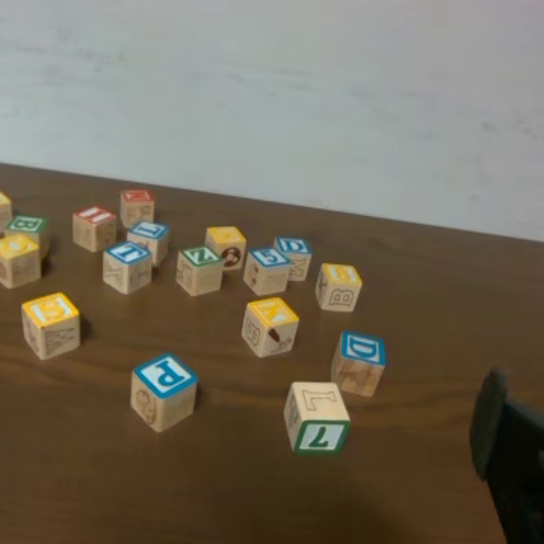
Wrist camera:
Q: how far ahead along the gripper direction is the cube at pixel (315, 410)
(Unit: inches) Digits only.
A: 6.2
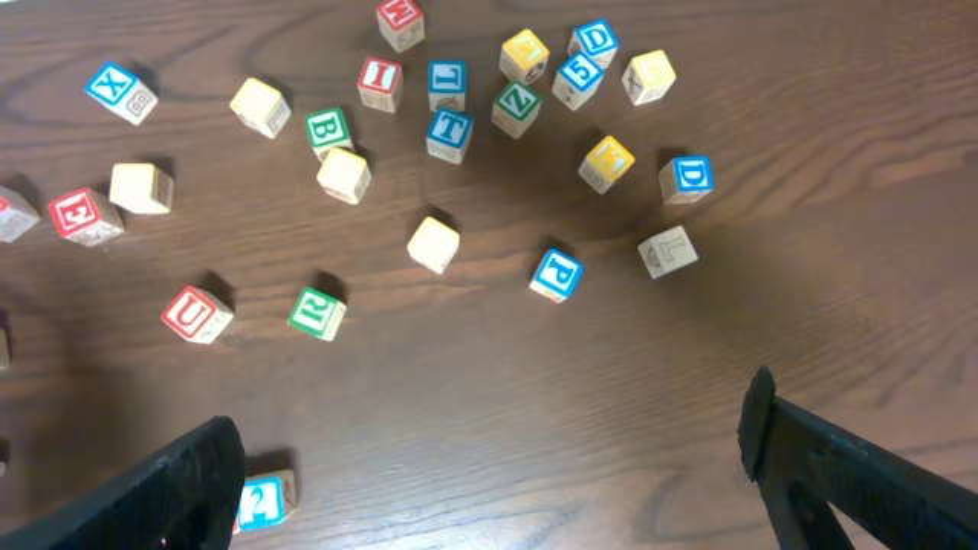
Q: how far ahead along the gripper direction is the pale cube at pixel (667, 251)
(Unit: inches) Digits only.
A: 11.5
